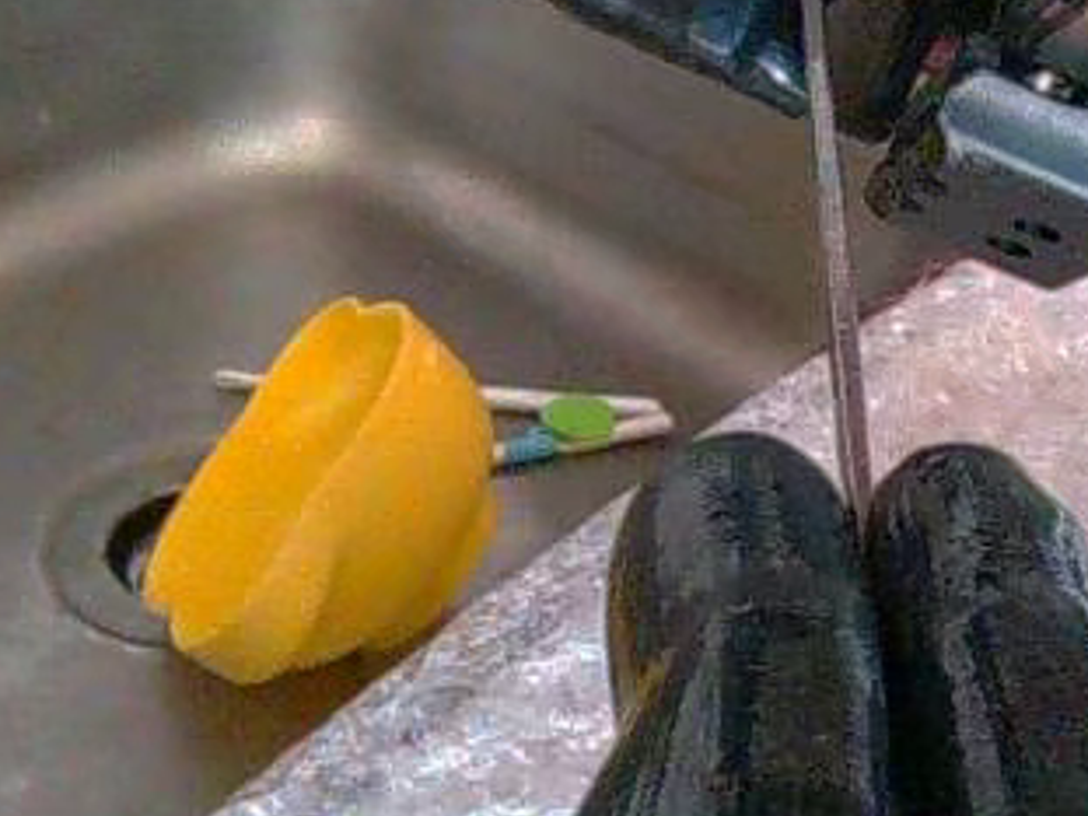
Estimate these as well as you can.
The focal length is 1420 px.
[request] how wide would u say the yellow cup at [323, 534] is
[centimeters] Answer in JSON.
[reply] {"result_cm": 10.6}
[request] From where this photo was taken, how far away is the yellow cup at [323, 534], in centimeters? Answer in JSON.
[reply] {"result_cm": 37.1}
